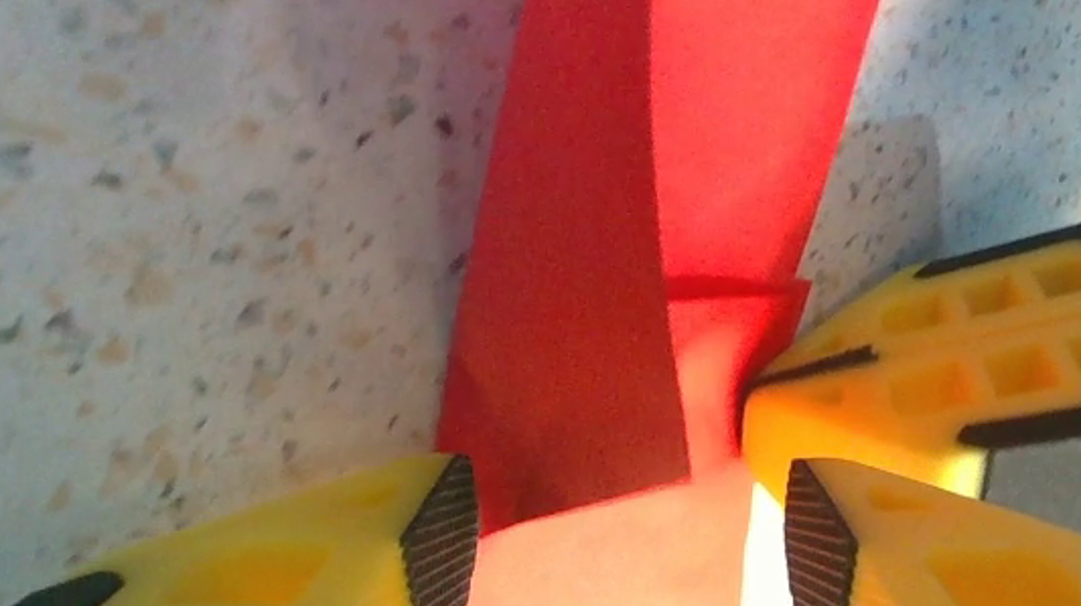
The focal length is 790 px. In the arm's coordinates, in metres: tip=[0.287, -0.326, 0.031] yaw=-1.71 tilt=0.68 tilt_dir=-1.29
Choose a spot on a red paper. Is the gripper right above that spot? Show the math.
Red paper: pixel (680, 86)
Going straight down, the gripper lands at: (624, 492)
Offset right in the picture ≈ 0.021 m
Offset up in the picture ≈ 0.046 m
Picture right, in the arm's axes = (cos(yaw), sin(yaw)) = (cos(-1.71), sin(-1.71)) = (-0.139, -0.990)
Picture up, in the arm's axes = (-sin(yaw), cos(yaw)) = (0.990, -0.139)
Move = offset right × picture right + offset up × picture up = 0.021 × (-0.139, -0.990) + 0.046 × (0.990, -0.139) = (0.043, -0.027) m
New position = tip + move = (0.287, -0.326) + (0.043, -0.027) = (0.330, -0.353) m
Length of the move = √(0.043² + (-0.027)²) = 0.051 m
Lined up (within 0.02 m)? 0.051 ≥ 0.02, so no
